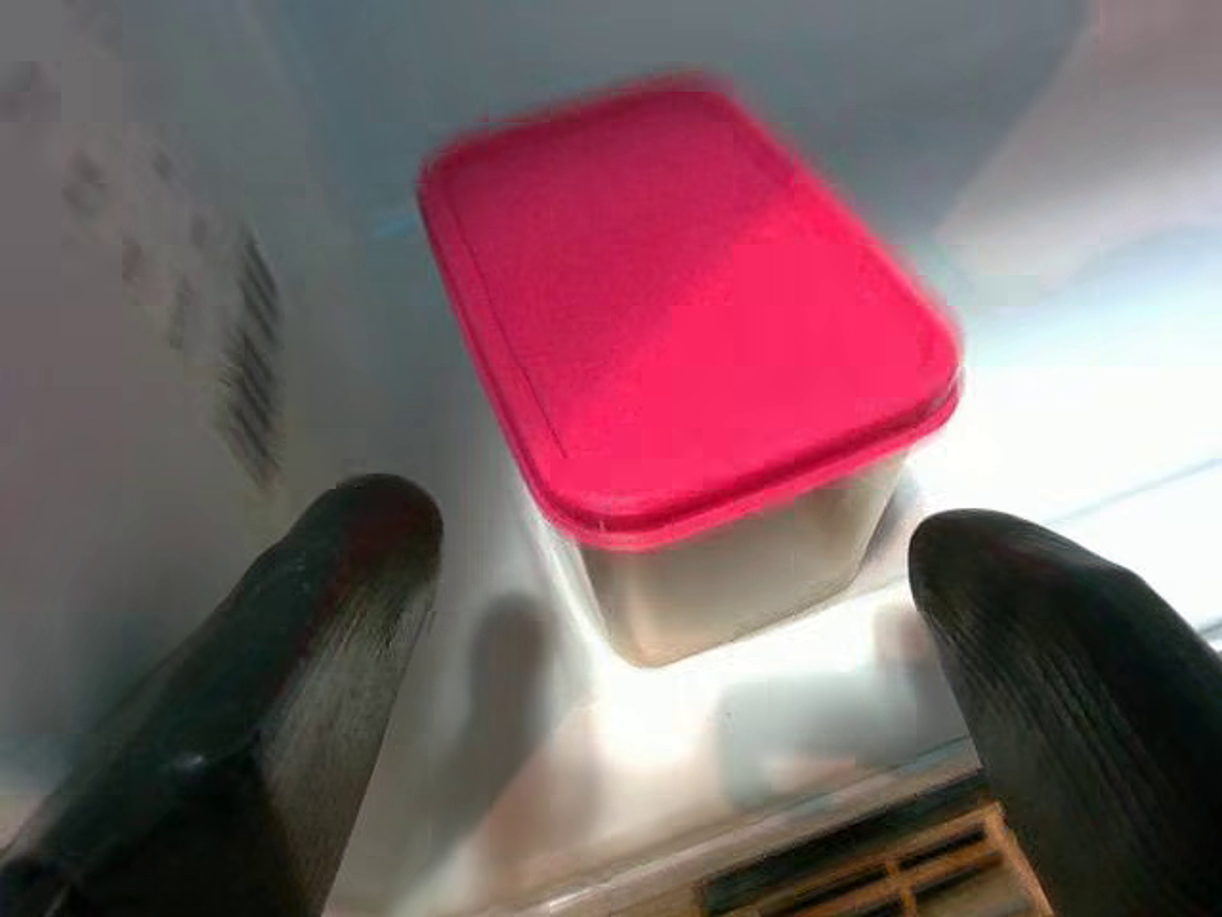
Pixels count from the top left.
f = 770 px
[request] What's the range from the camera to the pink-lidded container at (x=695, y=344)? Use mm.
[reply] It's about 99 millimetres away.
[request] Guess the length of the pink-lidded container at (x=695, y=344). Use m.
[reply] I'd guess 0.095 metres.
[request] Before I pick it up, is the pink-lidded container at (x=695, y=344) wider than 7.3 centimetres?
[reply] No.
